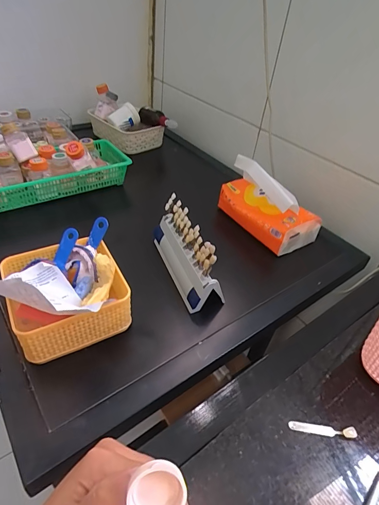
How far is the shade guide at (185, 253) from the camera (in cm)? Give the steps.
Edge pixels: (170, 196), (224, 303)
Real size: about 18.2 cm
Size in pixels = sqrt((224 - 170)^2 + (303 - 196)^2) = 120 px
Focal length: about 320 px
Depth = focal length * real size / size in pixels = 320 * 18.2 / 120 = 48.5 cm
